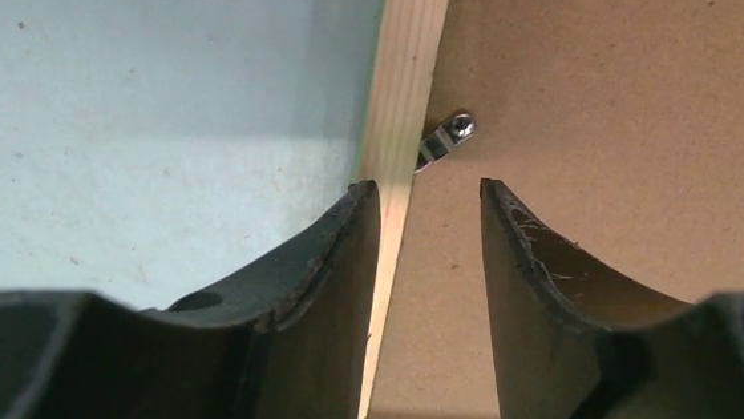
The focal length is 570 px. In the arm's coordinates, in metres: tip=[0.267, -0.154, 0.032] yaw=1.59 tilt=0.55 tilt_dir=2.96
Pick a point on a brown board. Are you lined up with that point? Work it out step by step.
Brown board: pixel (726, 3)
Where the gripper would land: (418, 177)
Error right in the image ≈ 0.087 m
Error up in the image ≈ 0.045 m
Image right, in the arm's axes = (cos(yaw), sin(yaw)) = (cos(1.59), sin(1.59)) = (-0.019, 1.000)
Image up, in the arm's axes = (-sin(yaw), cos(yaw)) = (-1.000, -0.019)
Move = error right * image right + error up * image up = 0.087 * (-0.019, 1.000) + 0.045 * (-1.000, -0.019) = (-0.047, 0.086) m
Goal = tip + move = (0.267, -0.154) + (-0.047, 0.086) = (0.220, -0.068) m
Length of the move = sqrt((-0.047)^2 + 0.086^2) = 0.098 m
Lined up (within 0.02 m)? 0.098 >= 0.02, so no
